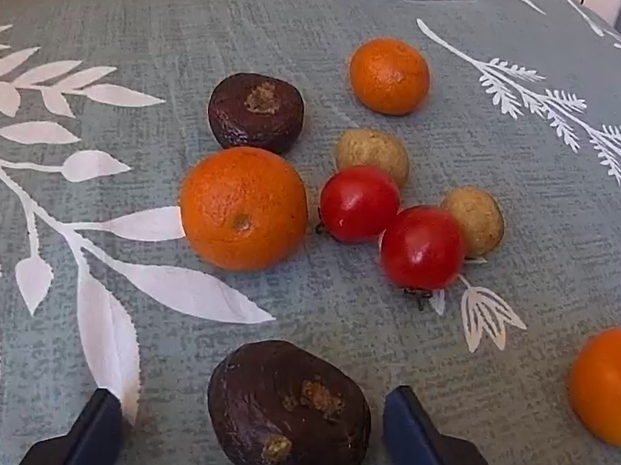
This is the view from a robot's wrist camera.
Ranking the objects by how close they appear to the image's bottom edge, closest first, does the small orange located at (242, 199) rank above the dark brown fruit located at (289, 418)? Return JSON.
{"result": "no"}

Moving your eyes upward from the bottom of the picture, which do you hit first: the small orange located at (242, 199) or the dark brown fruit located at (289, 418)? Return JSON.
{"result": "the dark brown fruit"}

